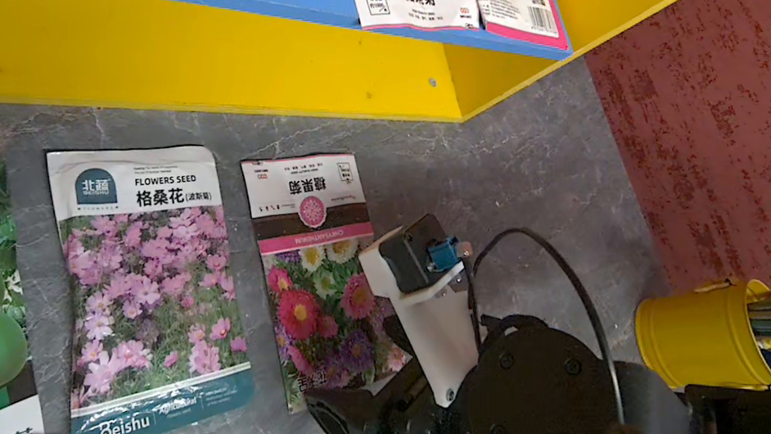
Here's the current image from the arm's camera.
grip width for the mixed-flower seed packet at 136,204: 104 mm
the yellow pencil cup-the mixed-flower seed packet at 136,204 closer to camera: the mixed-flower seed packet
